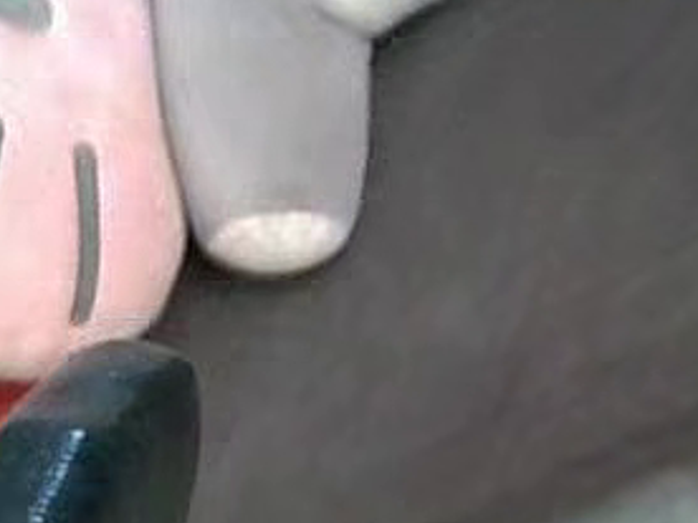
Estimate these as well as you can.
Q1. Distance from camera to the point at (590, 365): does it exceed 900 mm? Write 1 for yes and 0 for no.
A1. 0

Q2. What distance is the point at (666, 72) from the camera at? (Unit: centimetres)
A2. Approximately 53.4 cm.

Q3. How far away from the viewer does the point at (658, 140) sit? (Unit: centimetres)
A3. Somewhere near 52.9 cm.

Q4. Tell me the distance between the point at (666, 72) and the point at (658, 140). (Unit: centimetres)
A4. I'd say 3.7 cm.

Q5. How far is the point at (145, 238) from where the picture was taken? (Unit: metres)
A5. Roughly 0.462 m from the viewpoint.

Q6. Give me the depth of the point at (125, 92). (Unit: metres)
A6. The depth is 0.469 m.

